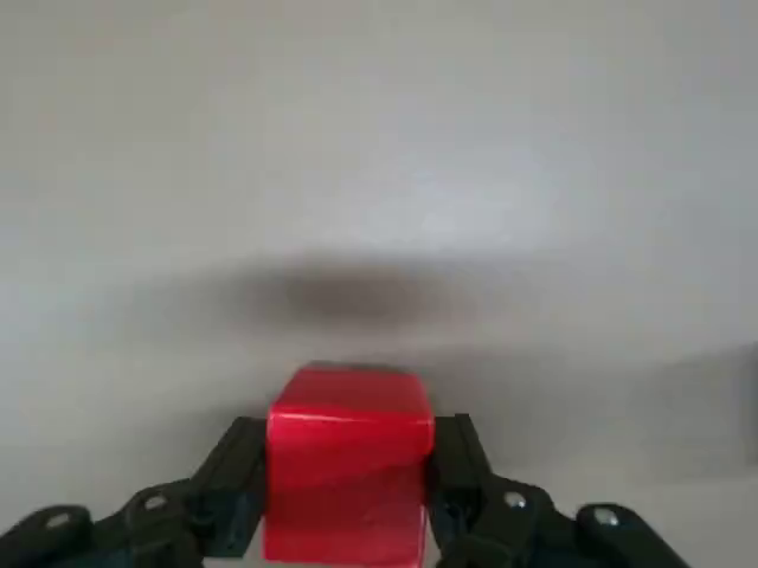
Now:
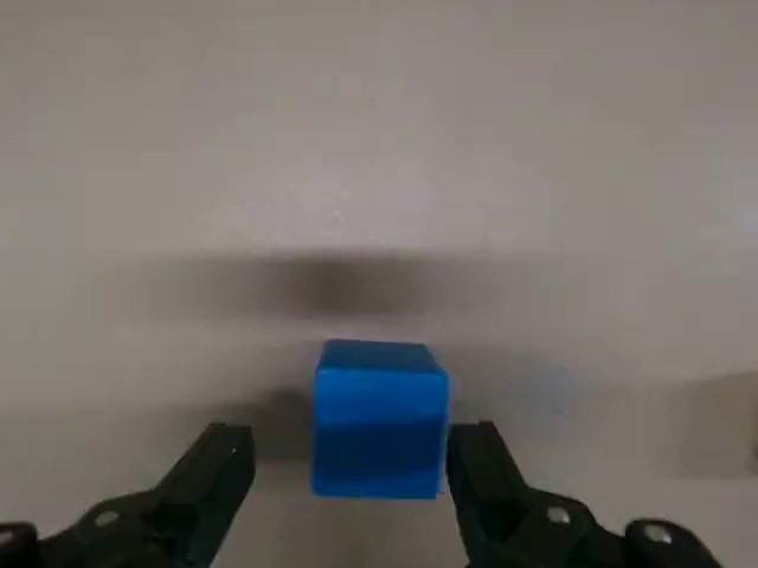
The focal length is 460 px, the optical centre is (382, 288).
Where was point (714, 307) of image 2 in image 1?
out of view
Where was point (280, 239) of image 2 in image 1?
[710, 243]
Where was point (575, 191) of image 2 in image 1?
out of view
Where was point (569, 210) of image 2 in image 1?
out of view
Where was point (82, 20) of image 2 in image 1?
[495, 51]
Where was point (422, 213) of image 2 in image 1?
out of view
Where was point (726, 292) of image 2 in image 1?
out of view
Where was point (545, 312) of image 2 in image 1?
out of view
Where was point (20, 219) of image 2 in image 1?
[449, 260]
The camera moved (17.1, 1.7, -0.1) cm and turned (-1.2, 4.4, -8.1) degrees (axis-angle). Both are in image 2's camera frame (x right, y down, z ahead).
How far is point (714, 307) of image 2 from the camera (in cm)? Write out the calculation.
In image 1: out of view, so can't triangulate
Depth ≈ 22.0 cm
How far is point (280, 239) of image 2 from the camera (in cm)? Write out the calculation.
In image 1: (710, 243)
Lens distortion: small
Without the rotation = (710, 243) rotated by (1.2, -4.4, 8.1) degrees = (663, 278)
Parallax in x = 663 - 280 = 383 px
Pixels from centre = 663 - 382 = 281 px
Depth = (focal length × move right - pixels from centre × move ahead) / parallax = (460 × 17.1 - 281 × (-0.1)) / 383 = (7866 - (-28.1)) / 383 = 7894.1 / 383 = 20.6 cm
